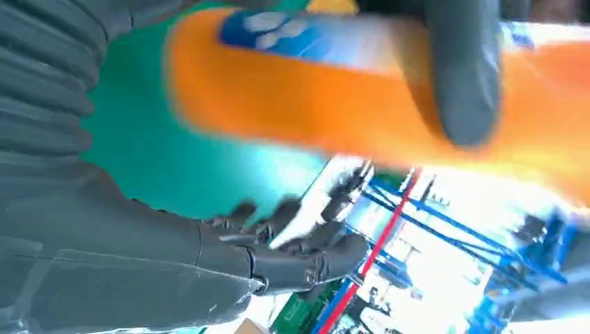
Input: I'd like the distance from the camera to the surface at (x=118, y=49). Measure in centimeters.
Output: approx. 24.9 centimeters
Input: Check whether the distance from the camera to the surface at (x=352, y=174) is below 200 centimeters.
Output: yes
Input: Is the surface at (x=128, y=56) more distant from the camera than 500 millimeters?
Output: no
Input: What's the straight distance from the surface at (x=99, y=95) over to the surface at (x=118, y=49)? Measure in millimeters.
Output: approx. 42 millimeters
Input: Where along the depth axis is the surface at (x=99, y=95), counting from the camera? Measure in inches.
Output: approx. 10.0 inches
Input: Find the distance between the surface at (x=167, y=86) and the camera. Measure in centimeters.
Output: approx. 30.6 centimeters
